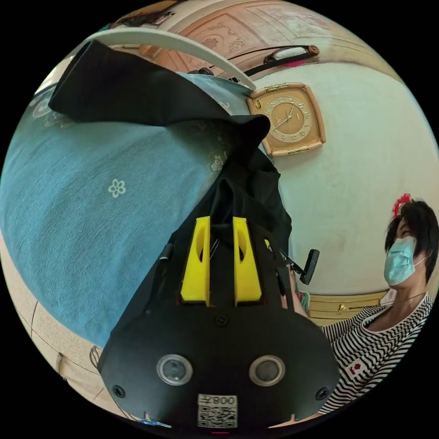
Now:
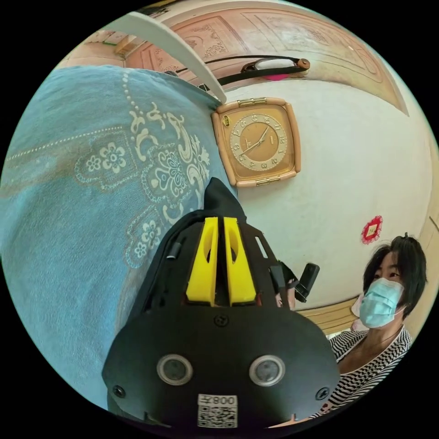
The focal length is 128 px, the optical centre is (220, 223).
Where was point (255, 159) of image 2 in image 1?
[286, 132]
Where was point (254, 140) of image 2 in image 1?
[283, 117]
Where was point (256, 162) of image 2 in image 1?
[287, 135]
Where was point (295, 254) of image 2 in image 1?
[329, 225]
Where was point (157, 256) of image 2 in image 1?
[224, 173]
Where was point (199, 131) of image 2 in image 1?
[239, 112]
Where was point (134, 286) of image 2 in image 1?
[211, 183]
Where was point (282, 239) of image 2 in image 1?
[316, 208]
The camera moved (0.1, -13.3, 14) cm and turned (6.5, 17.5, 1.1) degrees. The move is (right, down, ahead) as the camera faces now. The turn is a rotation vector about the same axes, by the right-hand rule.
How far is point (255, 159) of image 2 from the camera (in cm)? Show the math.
Match in image 1: (286, 132)
Lens distortion: too large to triangulate
Depth ≈ 53.4 cm
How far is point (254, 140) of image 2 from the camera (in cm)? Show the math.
Match in image 1: (283, 117)
Lens distortion: too large to triangulate
Depth ≈ 48.9 cm
